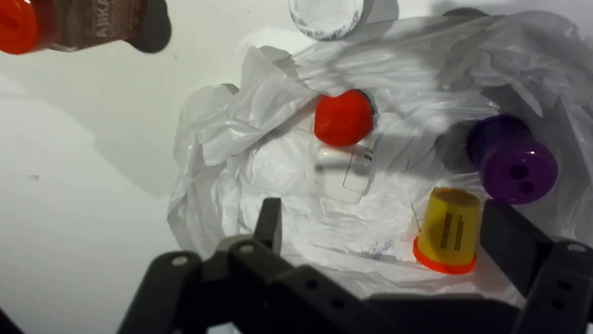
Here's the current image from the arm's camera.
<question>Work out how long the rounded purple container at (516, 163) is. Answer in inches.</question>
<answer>approximately 2.7 inches</answer>
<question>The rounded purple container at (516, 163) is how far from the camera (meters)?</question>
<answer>approximately 0.239 meters</answer>
